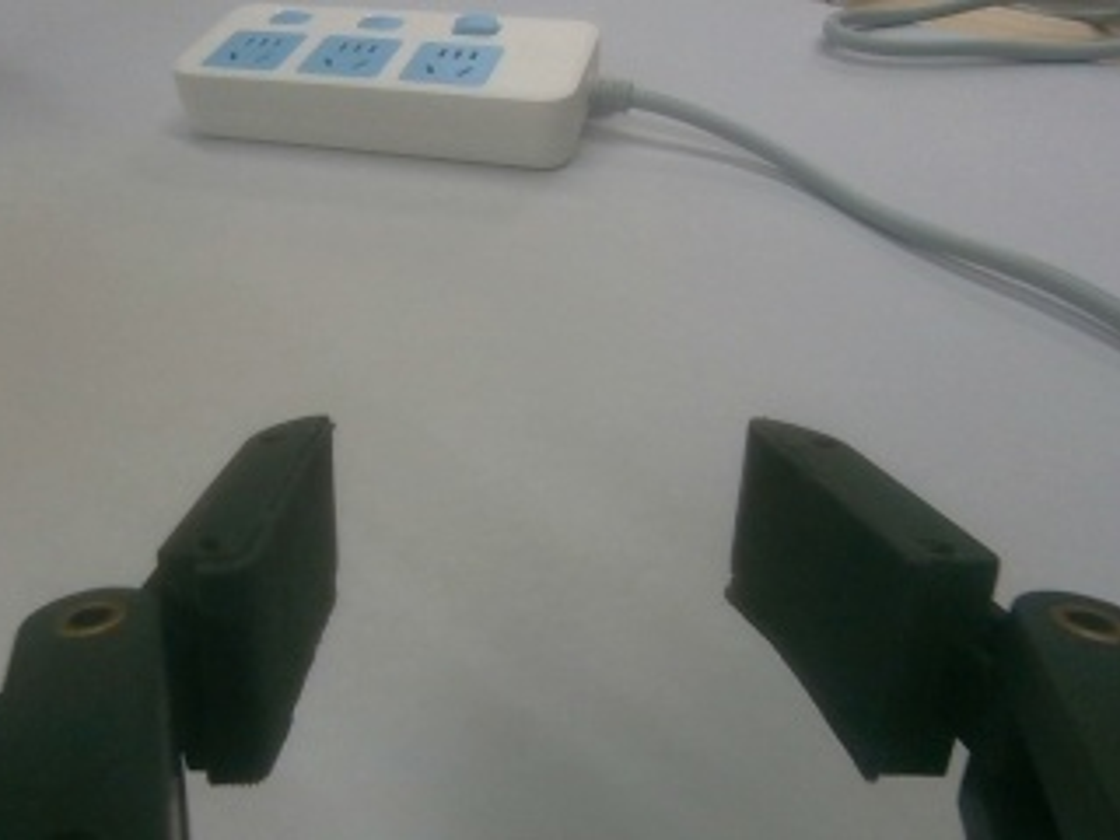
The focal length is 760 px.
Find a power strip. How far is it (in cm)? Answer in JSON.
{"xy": [390, 82], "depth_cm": 28.5}
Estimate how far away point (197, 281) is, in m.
0.261
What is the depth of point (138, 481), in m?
0.205
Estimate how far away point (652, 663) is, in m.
0.166
